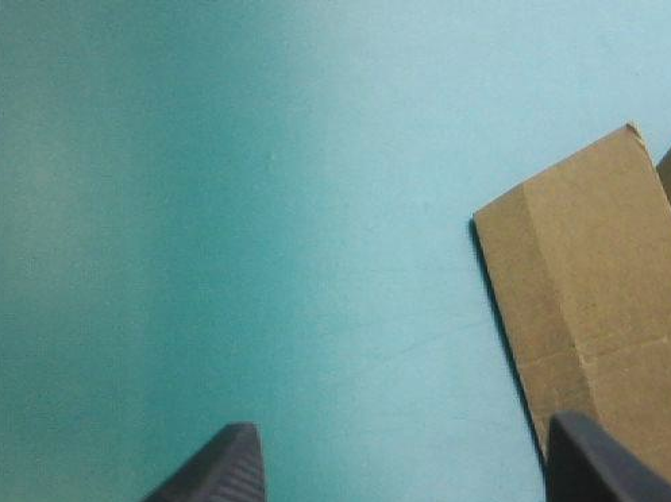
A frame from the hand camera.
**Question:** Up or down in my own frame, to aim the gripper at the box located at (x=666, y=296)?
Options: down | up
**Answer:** down

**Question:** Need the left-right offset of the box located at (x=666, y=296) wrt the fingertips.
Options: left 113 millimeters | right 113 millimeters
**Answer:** right 113 millimeters

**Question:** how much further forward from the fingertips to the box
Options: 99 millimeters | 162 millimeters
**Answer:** 162 millimeters

